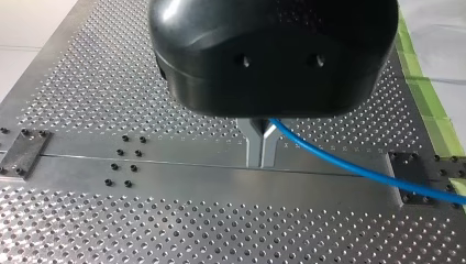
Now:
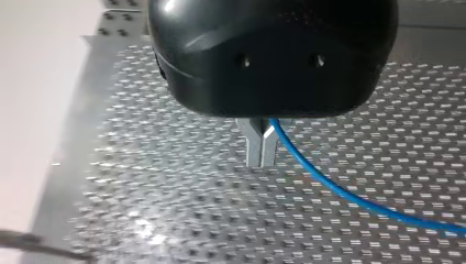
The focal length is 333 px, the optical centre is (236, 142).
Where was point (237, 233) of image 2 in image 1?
out of view
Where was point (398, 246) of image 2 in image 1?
out of view
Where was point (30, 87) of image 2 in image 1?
out of view
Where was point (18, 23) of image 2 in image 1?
out of view
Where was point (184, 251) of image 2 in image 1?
out of view
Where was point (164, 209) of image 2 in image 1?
out of view
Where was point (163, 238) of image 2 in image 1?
out of view
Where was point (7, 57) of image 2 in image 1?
out of view
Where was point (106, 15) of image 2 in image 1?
out of view
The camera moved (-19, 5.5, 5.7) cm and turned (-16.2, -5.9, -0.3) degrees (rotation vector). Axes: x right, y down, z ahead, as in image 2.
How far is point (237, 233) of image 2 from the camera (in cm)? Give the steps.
Same point in image 1: out of view, so can't triangulate
Depth ≈ 36.7 cm
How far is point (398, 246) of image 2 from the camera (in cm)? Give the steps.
Same point in image 1: out of view, so can't triangulate
Depth ≈ 35.1 cm
